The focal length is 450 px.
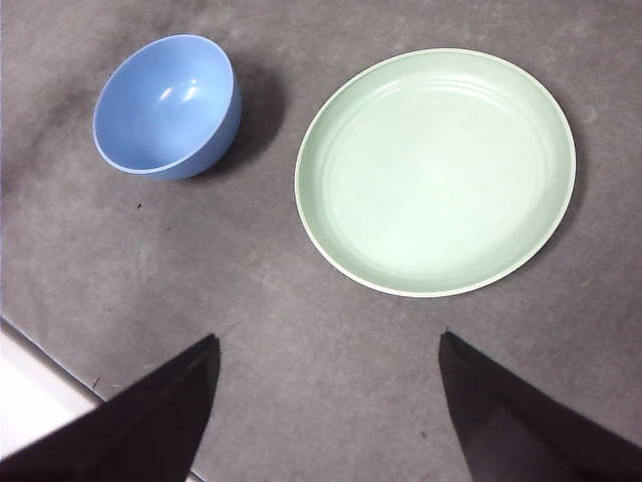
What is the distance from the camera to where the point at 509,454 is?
8.5 centimetres

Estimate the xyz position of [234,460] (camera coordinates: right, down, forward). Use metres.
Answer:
(-0.068, 0.158, 0.326)

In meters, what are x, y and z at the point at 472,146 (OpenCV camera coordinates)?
(0.111, -0.072, 0.348)

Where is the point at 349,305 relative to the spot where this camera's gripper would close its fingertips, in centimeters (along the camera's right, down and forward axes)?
(1.5, 2.0, 21.7)

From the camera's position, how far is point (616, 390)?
0.277 meters

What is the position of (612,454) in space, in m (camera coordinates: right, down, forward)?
(0.043, 0.033, 0.069)

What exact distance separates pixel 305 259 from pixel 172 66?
22.3 centimetres

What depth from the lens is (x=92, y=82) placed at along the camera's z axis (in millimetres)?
500

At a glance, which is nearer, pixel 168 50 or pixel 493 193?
pixel 493 193

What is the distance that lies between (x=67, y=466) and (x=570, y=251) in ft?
1.041

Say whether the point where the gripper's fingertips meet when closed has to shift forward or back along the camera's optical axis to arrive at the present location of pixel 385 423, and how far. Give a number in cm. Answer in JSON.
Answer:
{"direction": "forward", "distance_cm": 18.4}

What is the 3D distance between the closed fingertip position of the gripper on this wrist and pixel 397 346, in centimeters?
20.9

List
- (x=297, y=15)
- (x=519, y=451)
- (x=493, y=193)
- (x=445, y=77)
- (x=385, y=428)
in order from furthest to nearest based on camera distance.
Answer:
(x=297, y=15) > (x=445, y=77) > (x=493, y=193) > (x=385, y=428) > (x=519, y=451)

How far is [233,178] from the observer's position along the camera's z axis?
1.336ft

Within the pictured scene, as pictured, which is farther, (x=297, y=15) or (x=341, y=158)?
(x=297, y=15)

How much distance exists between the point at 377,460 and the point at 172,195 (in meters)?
0.284

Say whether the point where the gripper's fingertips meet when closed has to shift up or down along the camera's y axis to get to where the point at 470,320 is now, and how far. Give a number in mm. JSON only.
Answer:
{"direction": "down", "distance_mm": 26}

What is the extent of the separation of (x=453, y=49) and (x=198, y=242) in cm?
26.4

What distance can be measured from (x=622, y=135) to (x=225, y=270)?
31.9 centimetres

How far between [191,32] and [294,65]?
13.8cm

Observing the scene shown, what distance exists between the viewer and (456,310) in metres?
0.318

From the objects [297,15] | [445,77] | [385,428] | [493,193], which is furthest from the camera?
[297,15]

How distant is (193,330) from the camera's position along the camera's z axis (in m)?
0.368

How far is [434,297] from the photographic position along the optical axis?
1.067 ft

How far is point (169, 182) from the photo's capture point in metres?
0.426

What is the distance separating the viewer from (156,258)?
1.315 ft

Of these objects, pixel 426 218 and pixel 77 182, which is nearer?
pixel 426 218
